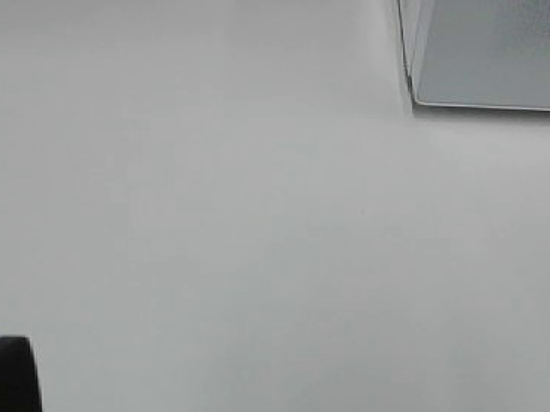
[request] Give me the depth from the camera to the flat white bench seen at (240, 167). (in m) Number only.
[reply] 0.449
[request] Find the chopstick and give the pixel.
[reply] Chopstick not visible.
